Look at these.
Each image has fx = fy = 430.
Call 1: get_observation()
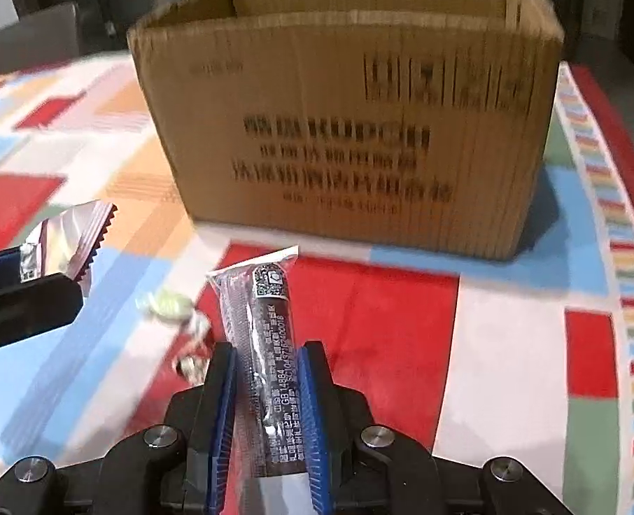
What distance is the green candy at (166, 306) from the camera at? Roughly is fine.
about 26 cm
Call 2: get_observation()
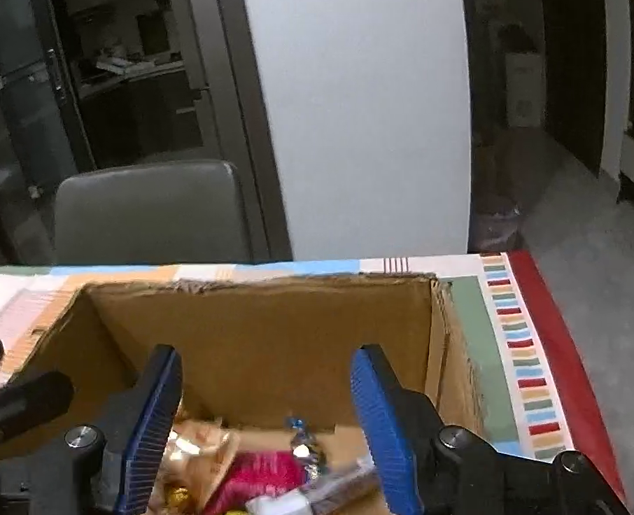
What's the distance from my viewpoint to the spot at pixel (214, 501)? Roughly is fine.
about 25 cm
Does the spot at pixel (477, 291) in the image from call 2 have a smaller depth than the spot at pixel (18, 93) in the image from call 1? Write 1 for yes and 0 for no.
1
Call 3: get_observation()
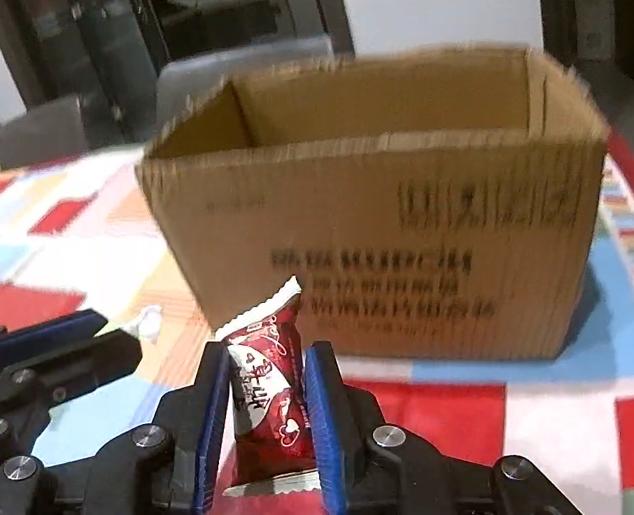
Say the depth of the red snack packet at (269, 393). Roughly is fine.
about 11 cm
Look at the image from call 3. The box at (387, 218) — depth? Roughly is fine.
about 19 cm
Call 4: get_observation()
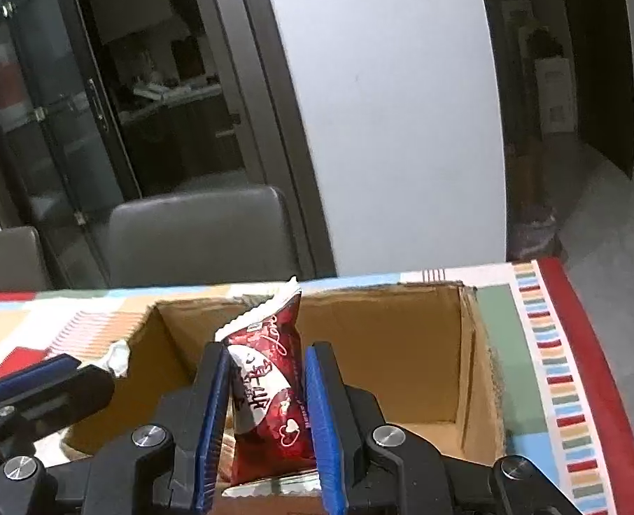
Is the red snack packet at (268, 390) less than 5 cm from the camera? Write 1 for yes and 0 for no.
0
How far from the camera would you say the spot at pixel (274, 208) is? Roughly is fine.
about 64 cm
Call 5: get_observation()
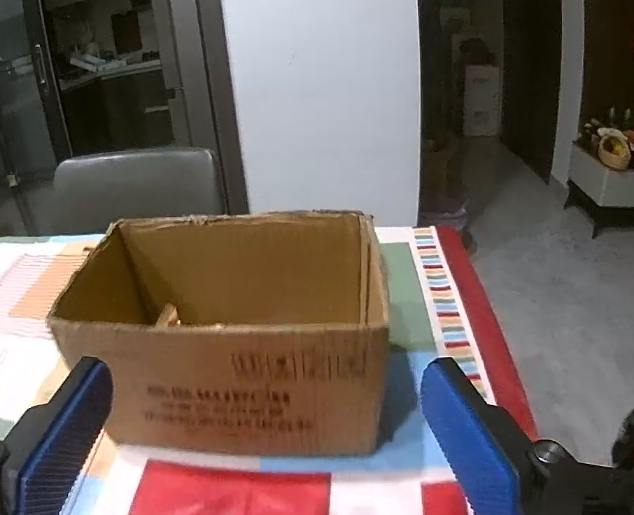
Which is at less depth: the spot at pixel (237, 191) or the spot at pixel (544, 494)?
the spot at pixel (544, 494)
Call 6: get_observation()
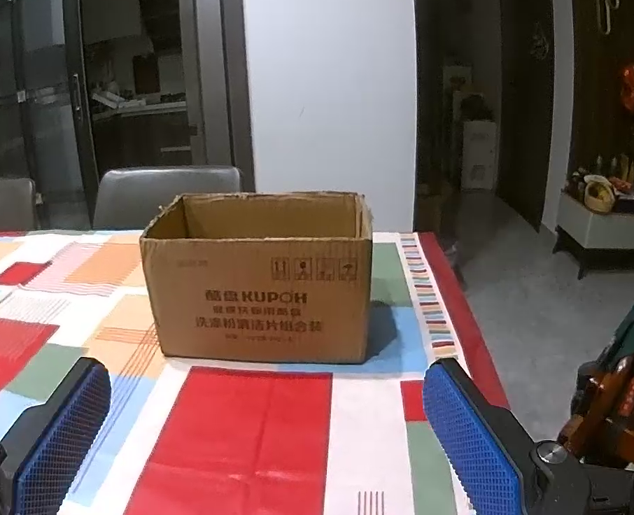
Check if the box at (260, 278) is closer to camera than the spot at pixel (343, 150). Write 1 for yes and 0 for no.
1
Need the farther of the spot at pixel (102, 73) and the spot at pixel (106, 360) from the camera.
the spot at pixel (102, 73)
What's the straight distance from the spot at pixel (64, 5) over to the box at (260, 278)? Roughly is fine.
about 173 cm
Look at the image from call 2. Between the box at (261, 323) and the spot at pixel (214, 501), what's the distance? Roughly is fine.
about 13 cm
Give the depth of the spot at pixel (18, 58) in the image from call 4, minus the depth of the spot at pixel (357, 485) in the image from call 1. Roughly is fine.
128 cm
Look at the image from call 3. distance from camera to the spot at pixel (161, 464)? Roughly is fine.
about 7 cm
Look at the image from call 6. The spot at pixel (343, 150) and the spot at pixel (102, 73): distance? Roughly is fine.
about 320 cm
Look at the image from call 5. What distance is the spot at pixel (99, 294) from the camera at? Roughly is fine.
about 33 cm
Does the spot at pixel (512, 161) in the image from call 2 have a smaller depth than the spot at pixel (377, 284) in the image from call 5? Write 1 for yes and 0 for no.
0
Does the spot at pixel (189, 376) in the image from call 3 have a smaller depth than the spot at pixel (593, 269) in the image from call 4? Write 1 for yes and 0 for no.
1
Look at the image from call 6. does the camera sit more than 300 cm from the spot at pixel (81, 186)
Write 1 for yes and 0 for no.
0
